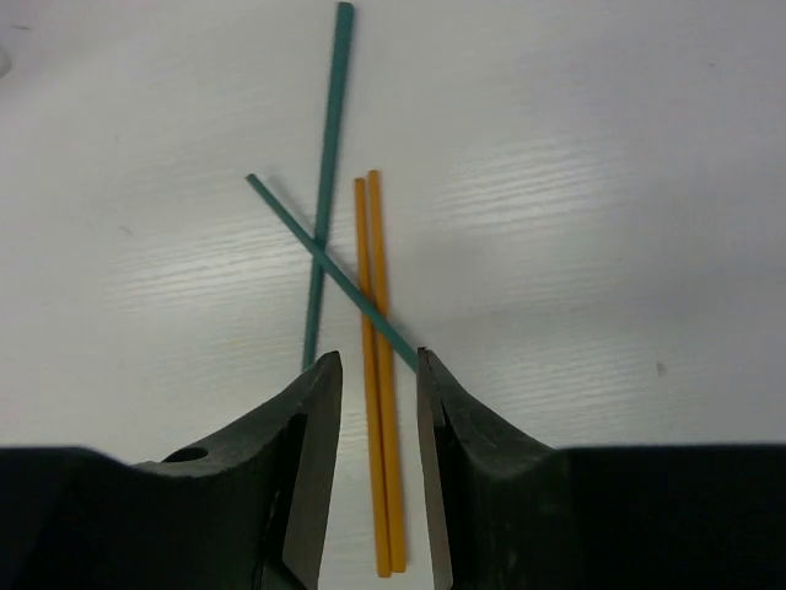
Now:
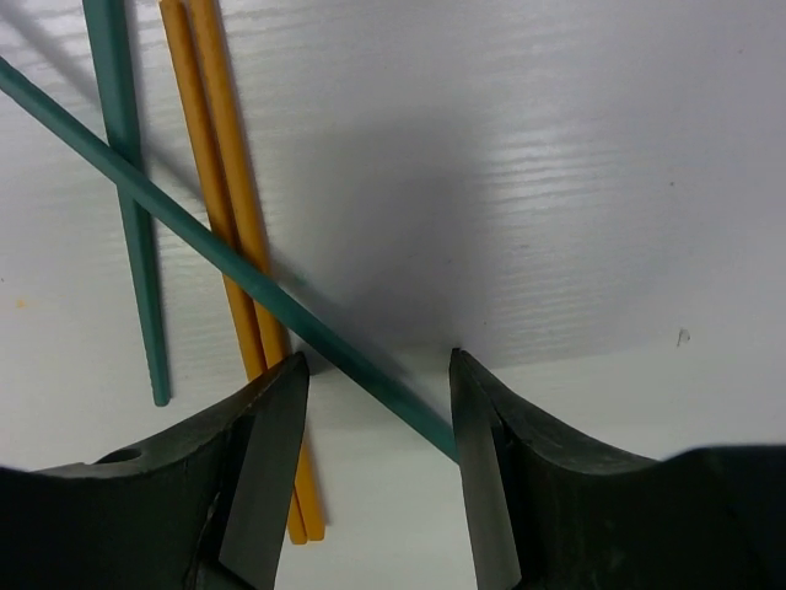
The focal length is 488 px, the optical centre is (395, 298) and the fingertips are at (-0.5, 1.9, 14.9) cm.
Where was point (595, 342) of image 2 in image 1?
[598, 375]
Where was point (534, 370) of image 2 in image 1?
[559, 400]
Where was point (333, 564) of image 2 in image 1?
out of view
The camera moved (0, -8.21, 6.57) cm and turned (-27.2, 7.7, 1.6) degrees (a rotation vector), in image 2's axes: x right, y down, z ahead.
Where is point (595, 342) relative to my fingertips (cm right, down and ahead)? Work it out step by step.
Match in image 1: (598, 375)
Lens distortion: small
Without the rotation = (598, 375) rotated by (27.2, -7.7, -1.6) degrees = (529, 134)
Parallax in y = 134 - 342 = -208 px
Pixels from centre = 134 - 298 = -164 px
Depth = (focal length · move down - pixels from centre · move ahead) / parallax = (488 · (-8.21) - (-164) · 6.57) / (-208) = (-4006.48 - (-1077.48)) / (-208) = -2929 / (-208) = 14.1 cm
Right of the camera = (x - centre x) · depth / focal length = (595 - 395) · 14.1 / 488 = 5.8 cm
Down from the camera = (y - centre y) · depth / focal length = (342 - 298) · 14.1 / 488 = 1.3 cm
Offset = (right, down, depth) - fingertips = (5.8, 1.3, 14.1) - (-0.5, 1.9, 14.9) = (6.3, -0.6, -0.8) cm
Between the fingers? no
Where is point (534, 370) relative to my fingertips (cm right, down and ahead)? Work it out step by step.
Match in image 1: (559, 400)
Lens distortion: small
Without the rotation = (559, 400) rotated by (27.2, -7.7, -1.6) degrees = (489, 160)
Parallax in y = 160 - 370 = -210 px
Pixels from centre = 160 - 298 = -138 px
Depth = (focal length · move down - pixels from centre · move ahead) / parallax = (488 · (-8.21) - (-138) · 6.57) / (-210) = (-4006.48 - (-906.66)) / (-210) = -3099.82 / (-210) = 14.8 cm
Right of the camera = (x - centre x) · depth / focal length = (534 - 395) · 14.8 / 488 = 4.2 cm
Down from the camera = (y - centre y) · depth / focal length = (370 - 298) · 14.8 / 488 = 2.2 cm
Offset = (right, down, depth) - fingertips = (4.2, 2.2, 14.8) - (-0.5, 1.9, 14.9) = (4.7, 0.3, -0.1) cm
Between the fingers? maybe
